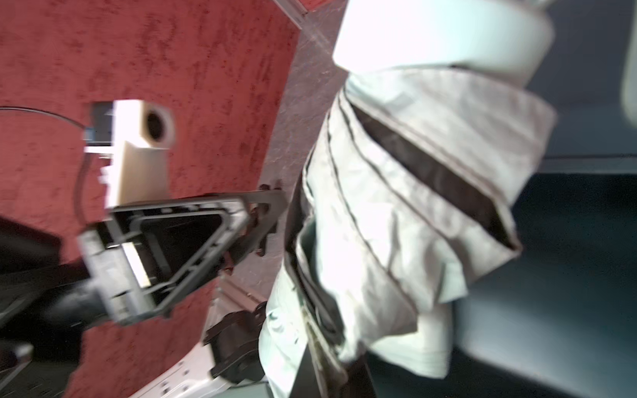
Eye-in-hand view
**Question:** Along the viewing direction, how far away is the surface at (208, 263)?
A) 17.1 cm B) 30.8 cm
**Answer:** A

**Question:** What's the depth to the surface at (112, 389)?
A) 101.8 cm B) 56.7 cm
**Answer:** B

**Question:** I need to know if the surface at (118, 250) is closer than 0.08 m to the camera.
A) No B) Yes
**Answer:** A

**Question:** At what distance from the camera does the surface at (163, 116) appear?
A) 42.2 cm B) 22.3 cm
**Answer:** B

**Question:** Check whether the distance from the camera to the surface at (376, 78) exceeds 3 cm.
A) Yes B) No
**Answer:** A

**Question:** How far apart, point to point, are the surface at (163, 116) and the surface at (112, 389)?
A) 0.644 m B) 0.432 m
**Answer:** A

